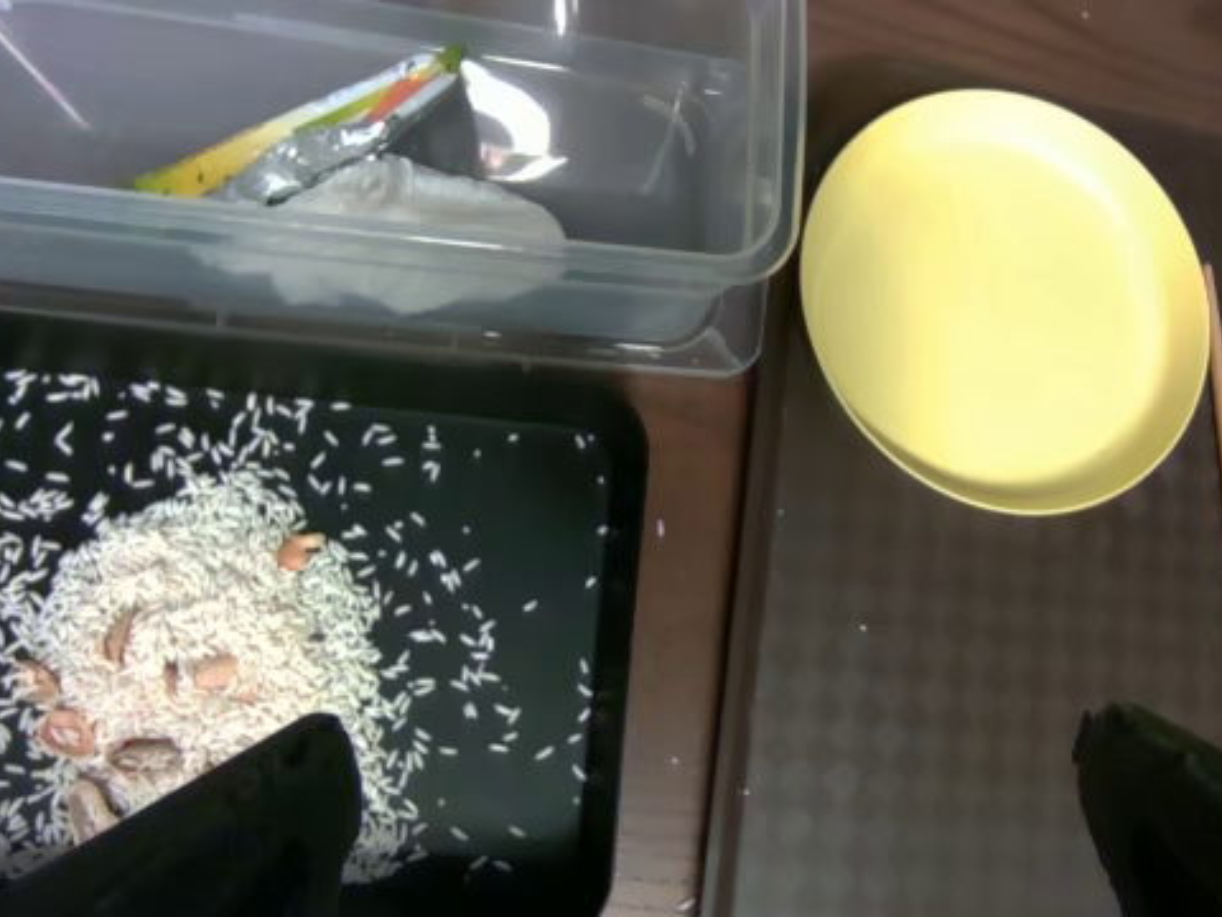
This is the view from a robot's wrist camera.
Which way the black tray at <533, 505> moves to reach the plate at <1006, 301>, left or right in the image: right.
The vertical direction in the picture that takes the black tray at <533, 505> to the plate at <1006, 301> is up.
